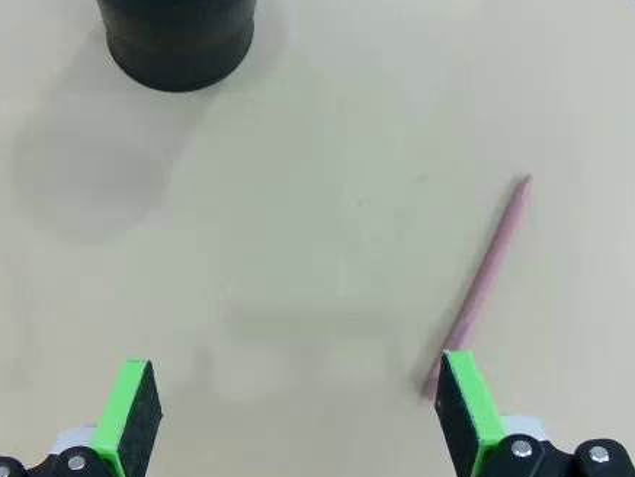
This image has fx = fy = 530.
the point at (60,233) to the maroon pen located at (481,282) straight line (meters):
0.228
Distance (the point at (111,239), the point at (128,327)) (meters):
0.046
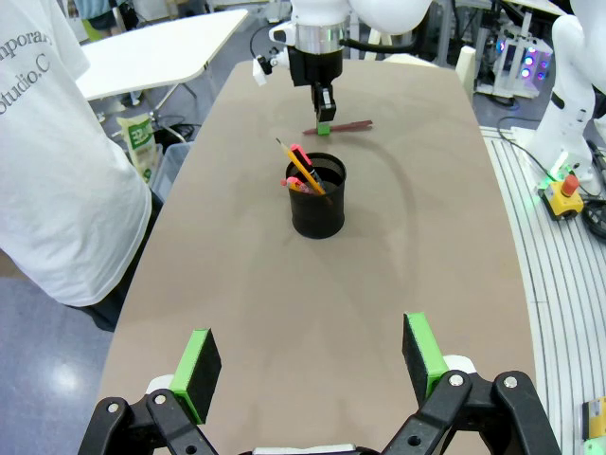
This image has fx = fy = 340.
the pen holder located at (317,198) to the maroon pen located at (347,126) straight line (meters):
0.279
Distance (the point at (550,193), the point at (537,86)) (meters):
2.613
